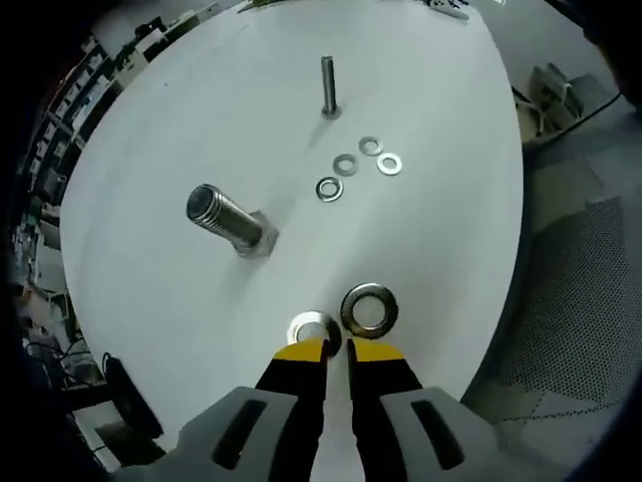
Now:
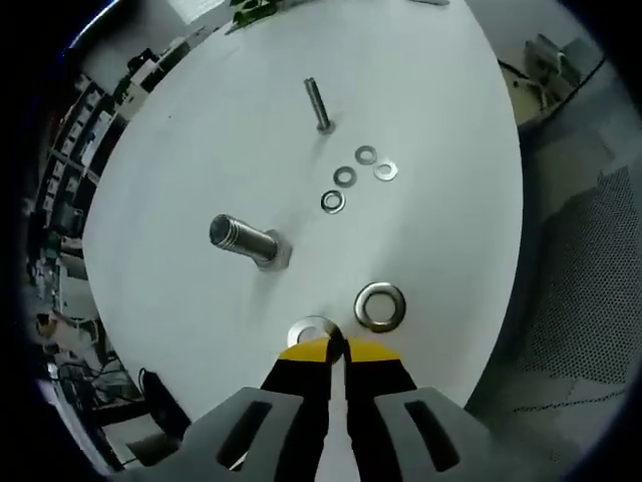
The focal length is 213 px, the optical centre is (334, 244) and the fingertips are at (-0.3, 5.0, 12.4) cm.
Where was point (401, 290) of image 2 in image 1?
[394, 294]
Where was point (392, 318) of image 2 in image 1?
[381, 324]
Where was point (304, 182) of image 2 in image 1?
[300, 164]
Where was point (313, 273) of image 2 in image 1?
[299, 266]
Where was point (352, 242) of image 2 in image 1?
[346, 236]
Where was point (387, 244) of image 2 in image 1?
[384, 242]
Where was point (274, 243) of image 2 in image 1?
[258, 227]
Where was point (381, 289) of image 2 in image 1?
[372, 291]
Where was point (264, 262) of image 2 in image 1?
[244, 247]
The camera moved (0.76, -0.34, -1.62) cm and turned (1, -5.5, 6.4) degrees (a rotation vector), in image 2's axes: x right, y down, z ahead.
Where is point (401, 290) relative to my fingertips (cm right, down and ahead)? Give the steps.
In image 1: (394, 294)
Lens distortion: small
Without the rotation = (394, 294) rotated by (-1, 5.5, -6.4) degrees = (423, 291)
Parallax in x = 423 − 401 = 22 px
Pixels from centre = 423 − 334 = 89 px
Depth = (focal length × move right − pixels from centre × move ahead) ÷ parallax = (213 × 0.76 − 89 × (-1.62)) ÷ 22 = (161.88 − (-144.18)) ÷ 22 = 306.06 ÷ 22 = 13.9 cm
Right of the camera ≈ 4.7 cm
Down from the camera ≈ 3.2 cm
Offset = (right, down, depth) − fingertips = (4.7, 3.2, 13.9) − (-0.3, 5.0, 12.4) = (5.0, -1.8, 1.5) cm
If I closed now, would that point be between the fingertips? no
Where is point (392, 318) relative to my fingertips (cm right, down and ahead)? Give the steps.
In image 1: (381, 324)
Lens distortion: small
Without the rotation = (381, 324) rotated by (-1, 5.5, -6.4) degrees = (413, 324)
Parallax in x = 413 − 392 = 21 px
Pixels from centre = 413 − 334 = 79 px
Depth = (focal length × move right − pixels from centre × move ahead) ÷ parallax = (213 × 0.76 − 79 × (-1.62)) ÷ 21 = (161.88 − (-127.98)) ÷ 21 = 289.86 ÷ 21 = 13.8 cm
Right of the camera ≈ 4.1 cm
Down from the camera ≈ 5.2 cm
Offset = (right, down, depth) − fingertips = (4.1, 5.2, 13.8) − (-0.3, 5.0, 12.4) = (4.4, 0.2, 1.4) cm
If I closed now, would that point be between the fingertips? maybe
